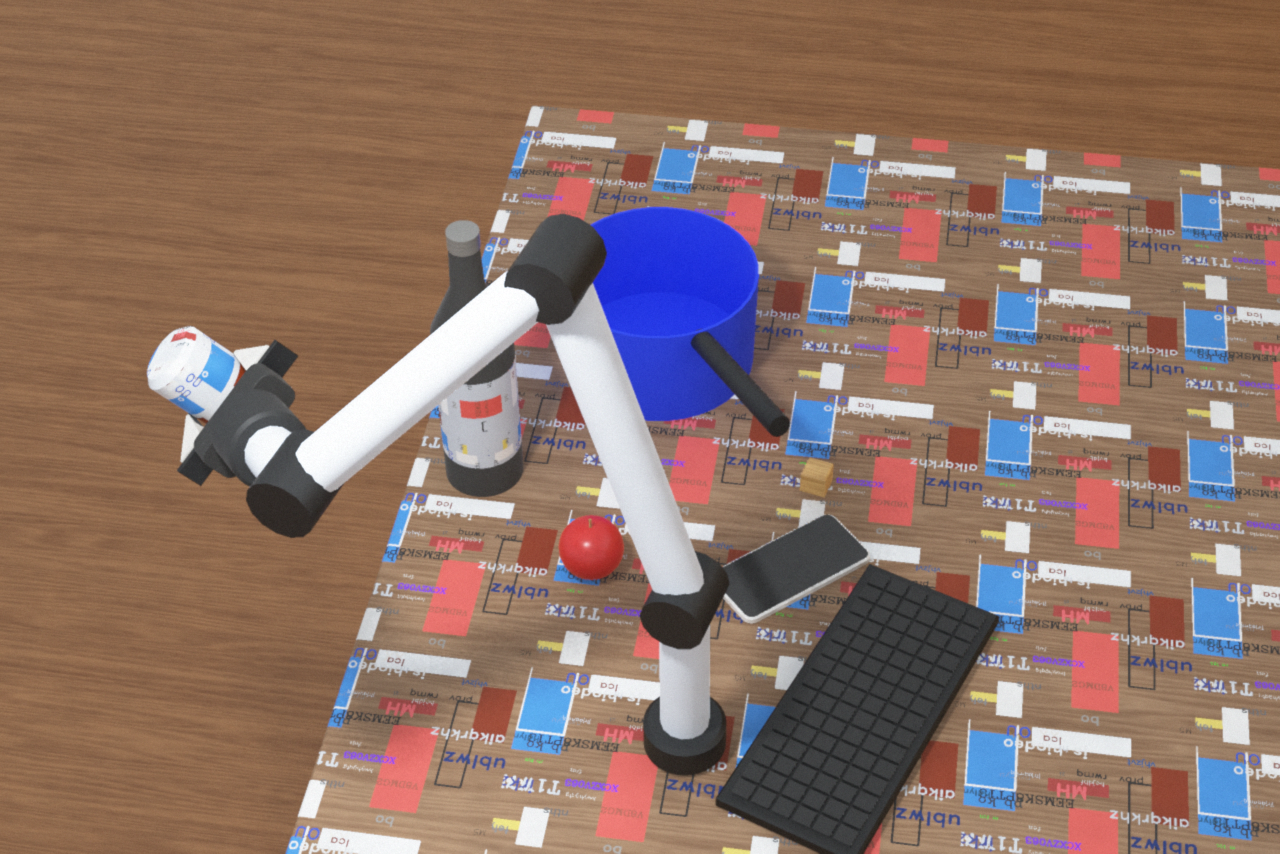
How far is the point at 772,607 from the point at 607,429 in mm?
427

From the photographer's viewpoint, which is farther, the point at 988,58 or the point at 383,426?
the point at 988,58

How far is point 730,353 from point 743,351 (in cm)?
2.8

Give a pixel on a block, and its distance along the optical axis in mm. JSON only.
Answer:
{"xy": [816, 477], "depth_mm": 2037}

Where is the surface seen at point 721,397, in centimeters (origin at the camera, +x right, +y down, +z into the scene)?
(8.2, -3.0, 213.7)

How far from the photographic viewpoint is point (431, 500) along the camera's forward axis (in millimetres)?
2056

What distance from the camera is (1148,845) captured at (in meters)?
1.766

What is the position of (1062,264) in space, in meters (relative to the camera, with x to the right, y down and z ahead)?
(0.454, -0.175, 2.290)

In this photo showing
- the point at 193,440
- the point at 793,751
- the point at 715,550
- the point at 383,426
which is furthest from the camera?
the point at 715,550

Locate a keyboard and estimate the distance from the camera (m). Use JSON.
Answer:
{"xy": [858, 714], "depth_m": 1.845}

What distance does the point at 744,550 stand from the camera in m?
2.005

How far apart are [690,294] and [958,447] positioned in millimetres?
344

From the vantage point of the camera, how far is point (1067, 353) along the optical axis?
2.191 metres

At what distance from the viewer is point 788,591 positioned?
195.7 cm

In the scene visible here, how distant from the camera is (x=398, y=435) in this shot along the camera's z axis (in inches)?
60.66

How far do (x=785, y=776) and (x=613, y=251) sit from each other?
644 millimetres

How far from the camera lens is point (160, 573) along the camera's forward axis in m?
3.027

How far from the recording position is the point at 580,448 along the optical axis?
6.901 ft

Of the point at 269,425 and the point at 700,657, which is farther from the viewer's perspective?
the point at 700,657
